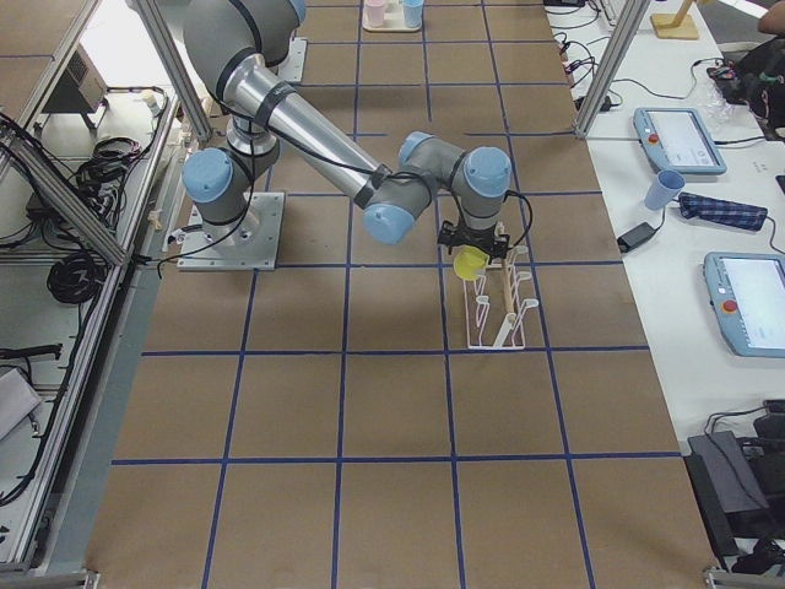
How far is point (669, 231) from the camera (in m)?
1.320
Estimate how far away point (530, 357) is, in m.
1.053
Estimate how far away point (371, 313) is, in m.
1.114
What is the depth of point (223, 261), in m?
1.180
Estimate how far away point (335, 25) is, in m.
1.711
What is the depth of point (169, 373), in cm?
103.7
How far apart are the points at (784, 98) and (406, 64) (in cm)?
144.6
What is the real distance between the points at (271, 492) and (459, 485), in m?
0.380
